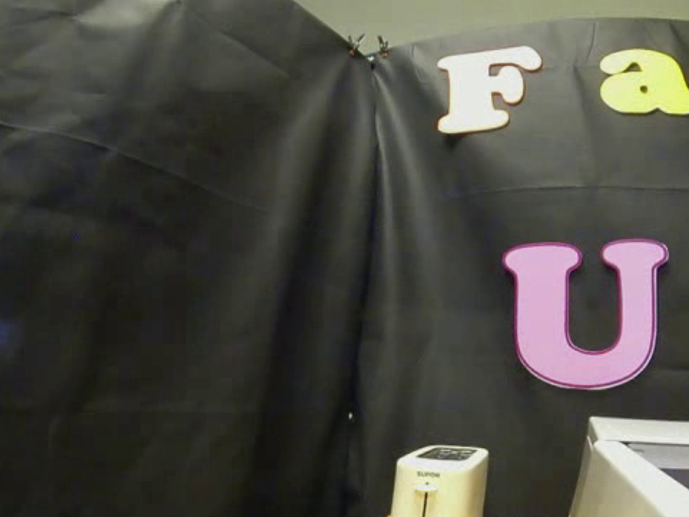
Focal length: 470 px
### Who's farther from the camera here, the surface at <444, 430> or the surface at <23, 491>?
surface at <444, 430>

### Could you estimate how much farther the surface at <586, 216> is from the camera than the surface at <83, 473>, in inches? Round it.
15

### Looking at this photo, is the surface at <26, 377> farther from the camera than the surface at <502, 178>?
no

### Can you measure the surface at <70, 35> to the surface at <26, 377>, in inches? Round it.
21

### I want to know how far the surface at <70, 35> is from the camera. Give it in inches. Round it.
20

